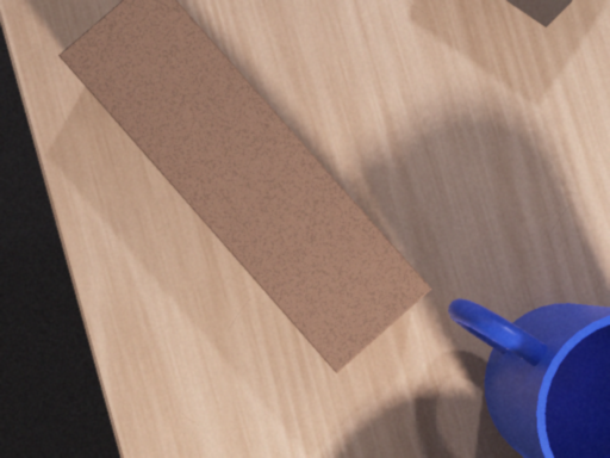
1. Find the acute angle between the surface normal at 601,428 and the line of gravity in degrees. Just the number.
0
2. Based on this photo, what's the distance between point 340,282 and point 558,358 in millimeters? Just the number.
96
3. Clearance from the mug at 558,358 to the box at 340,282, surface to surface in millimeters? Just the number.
11
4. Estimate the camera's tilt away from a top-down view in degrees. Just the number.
3
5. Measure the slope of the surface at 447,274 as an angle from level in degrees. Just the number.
0
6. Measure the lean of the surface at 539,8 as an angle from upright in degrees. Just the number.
0
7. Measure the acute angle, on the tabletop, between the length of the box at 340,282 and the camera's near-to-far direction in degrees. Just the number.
43
